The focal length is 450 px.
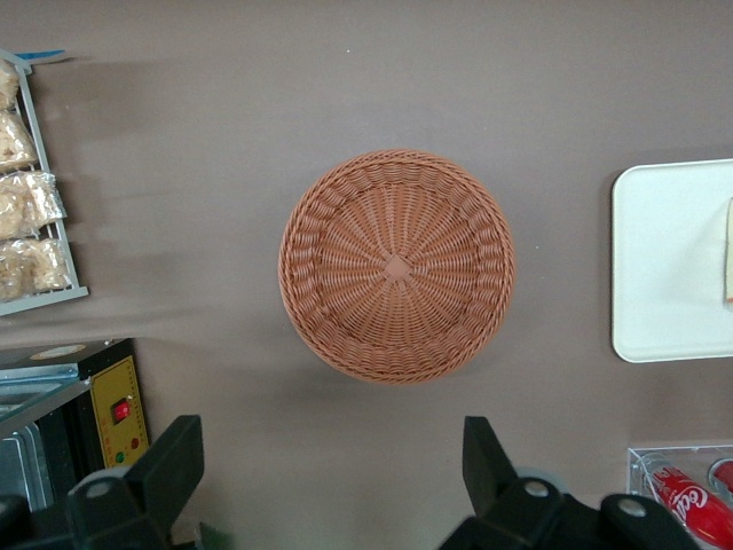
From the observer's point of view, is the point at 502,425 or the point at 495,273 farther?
the point at 502,425

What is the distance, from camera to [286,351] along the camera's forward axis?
2.051 feet

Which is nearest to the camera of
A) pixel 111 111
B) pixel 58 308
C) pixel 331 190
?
pixel 331 190

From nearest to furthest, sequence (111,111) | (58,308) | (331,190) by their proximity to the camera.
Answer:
1. (331,190)
2. (111,111)
3. (58,308)

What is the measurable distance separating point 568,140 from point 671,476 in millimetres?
463

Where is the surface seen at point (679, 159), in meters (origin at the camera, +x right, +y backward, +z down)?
(0.405, -0.576, -0.158)

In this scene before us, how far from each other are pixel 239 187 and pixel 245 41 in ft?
0.61

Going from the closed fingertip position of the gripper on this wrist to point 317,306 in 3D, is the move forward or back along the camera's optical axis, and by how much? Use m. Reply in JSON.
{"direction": "forward", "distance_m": 0.429}

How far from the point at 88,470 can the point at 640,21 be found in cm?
87.0

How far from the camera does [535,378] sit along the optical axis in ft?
2.04

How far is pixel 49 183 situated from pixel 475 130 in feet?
1.84

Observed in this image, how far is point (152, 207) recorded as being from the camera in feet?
1.98

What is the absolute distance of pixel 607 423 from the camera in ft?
2.06

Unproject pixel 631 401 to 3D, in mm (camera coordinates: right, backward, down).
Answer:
(369, -622, 170)

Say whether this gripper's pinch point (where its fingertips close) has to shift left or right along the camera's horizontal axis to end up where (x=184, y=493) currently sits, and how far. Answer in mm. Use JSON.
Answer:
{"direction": "left", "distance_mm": 44}

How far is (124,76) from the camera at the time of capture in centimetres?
58.1

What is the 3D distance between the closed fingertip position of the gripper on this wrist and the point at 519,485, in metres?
0.07

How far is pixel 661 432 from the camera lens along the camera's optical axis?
2.056ft

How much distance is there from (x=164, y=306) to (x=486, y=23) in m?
0.57

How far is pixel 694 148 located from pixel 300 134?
51.4cm

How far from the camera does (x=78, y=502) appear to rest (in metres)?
0.10

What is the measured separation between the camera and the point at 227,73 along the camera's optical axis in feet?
1.90

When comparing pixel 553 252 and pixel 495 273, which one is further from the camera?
pixel 553 252

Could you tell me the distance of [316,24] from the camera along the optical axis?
567mm

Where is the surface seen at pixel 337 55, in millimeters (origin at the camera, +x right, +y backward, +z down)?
(-42, -571, -291)

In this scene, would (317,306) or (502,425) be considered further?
(502,425)

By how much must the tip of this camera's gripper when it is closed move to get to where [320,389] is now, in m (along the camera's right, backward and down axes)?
(-0.058, -0.468, 0.101)
